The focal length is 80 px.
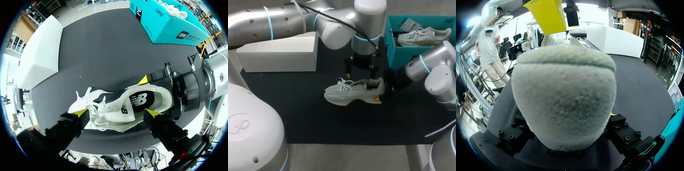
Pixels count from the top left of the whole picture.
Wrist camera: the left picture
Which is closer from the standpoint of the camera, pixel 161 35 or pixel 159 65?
pixel 161 35

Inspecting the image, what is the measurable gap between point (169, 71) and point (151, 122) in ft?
0.437

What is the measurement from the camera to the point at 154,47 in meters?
0.234

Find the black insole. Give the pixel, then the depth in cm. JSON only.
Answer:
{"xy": [140, 99], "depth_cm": 18.8}

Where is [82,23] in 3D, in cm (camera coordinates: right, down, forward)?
(-17.1, -31.0, 26.6)

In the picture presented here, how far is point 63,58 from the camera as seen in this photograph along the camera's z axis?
0.837 feet

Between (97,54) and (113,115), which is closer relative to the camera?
(113,115)

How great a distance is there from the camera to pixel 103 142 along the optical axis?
0.220 m

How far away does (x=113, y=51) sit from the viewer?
0.794 feet

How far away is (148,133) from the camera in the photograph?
0.700 ft

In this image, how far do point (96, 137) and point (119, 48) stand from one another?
337 mm

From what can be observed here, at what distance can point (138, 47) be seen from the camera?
23.8cm

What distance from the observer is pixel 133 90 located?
0.143m

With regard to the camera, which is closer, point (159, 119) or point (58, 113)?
point (159, 119)

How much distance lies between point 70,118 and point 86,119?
0.032 metres

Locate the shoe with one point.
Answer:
[114,114]

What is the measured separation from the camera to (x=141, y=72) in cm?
23.1

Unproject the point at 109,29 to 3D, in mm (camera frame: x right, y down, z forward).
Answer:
(-23, -224, 251)

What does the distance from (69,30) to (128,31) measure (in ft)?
1.041
